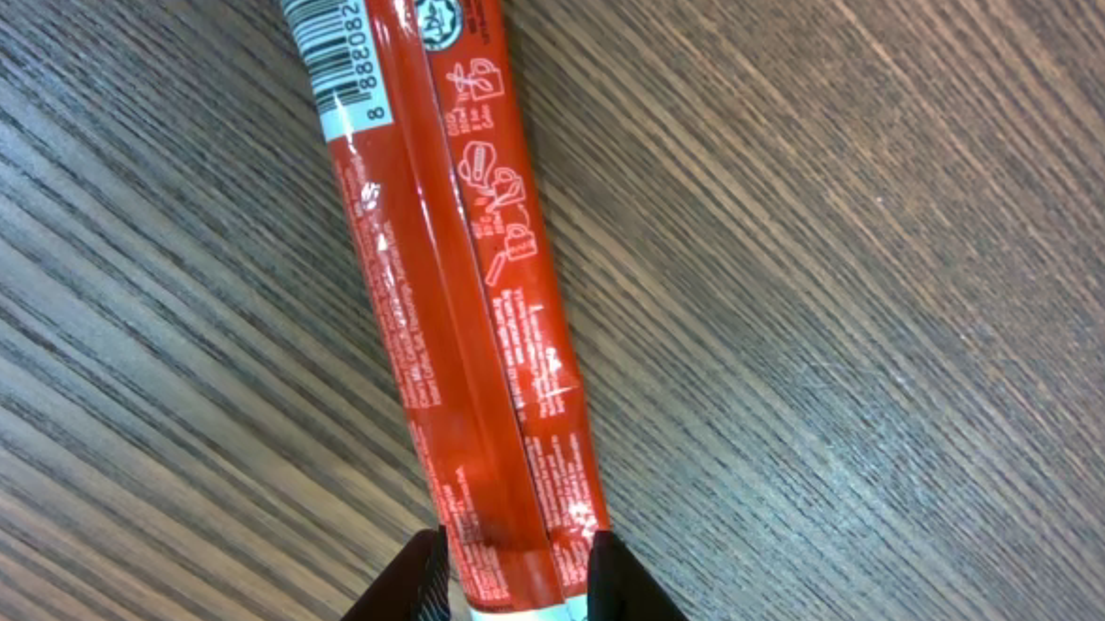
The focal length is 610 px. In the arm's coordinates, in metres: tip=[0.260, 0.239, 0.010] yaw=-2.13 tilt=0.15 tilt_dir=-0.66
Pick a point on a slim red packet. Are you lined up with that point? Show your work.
Slim red packet: pixel (403, 57)
Spot straight below the gripper: (516, 522)
Error right in the picture ≈ -0.016 m
Error up in the picture ≈ 0.073 m
Picture right, in the arm's axes = (cos(yaw), sin(yaw)) = (cos(-2.13), sin(-2.13)) = (-0.531, -0.848)
Picture up, in the arm's axes = (-sin(yaw), cos(yaw)) = (0.848, -0.531)
Move = error right × picture right + error up × picture up = -0.016 × (-0.531, -0.848) + 0.073 × (0.848, -0.531) = (0.070, -0.025) m
New position = tip + move = (0.260, 0.239) + (0.070, -0.025) = (0.330, 0.214) m
Length of the move = √(0.070² + (-0.025)²) = 0.074 m
Lined up (within 0.02 m)? 0.074 ≥ 0.02, so no
